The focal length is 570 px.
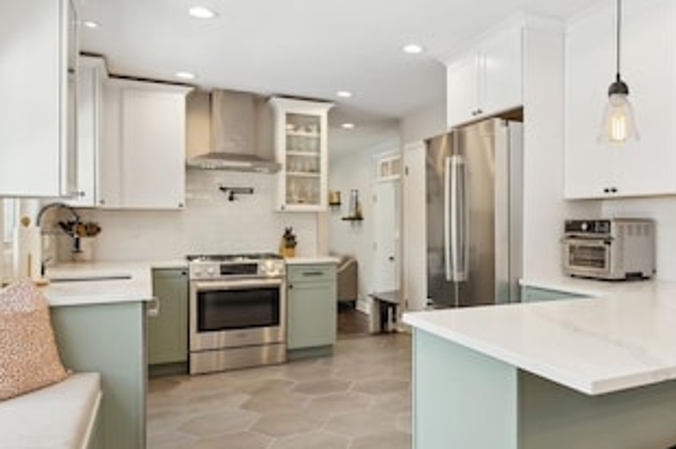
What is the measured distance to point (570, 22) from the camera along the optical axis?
3280 millimetres

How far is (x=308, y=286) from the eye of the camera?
5.31 m

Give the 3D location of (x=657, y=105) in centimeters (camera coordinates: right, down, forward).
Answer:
(165, -62, 265)

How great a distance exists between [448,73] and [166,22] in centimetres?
186

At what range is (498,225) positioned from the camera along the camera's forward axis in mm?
3351

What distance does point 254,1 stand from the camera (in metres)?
3.47

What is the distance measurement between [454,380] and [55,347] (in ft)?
5.88

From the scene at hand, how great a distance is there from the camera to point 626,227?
9.66 feet

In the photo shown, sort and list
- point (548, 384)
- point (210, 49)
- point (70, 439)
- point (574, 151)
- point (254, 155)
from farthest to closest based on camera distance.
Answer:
1. point (254, 155)
2. point (210, 49)
3. point (574, 151)
4. point (70, 439)
5. point (548, 384)

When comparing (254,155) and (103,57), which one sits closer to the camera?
(103,57)

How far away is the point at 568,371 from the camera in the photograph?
1169 mm

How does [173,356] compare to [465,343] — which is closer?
[465,343]

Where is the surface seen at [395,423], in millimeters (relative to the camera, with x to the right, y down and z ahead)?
(391, 1240, 3513)

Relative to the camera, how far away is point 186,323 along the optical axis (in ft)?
16.5

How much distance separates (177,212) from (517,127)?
141 inches

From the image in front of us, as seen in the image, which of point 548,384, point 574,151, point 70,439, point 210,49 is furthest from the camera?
point 210,49

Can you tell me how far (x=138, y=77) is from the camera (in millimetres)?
5427

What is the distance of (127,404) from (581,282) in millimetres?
2348

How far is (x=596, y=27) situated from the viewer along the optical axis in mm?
3058

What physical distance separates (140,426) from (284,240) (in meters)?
3.24

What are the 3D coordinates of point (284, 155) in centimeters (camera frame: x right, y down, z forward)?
(-43, -66, 580)

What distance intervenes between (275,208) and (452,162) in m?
2.49

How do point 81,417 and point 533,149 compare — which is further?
point 533,149
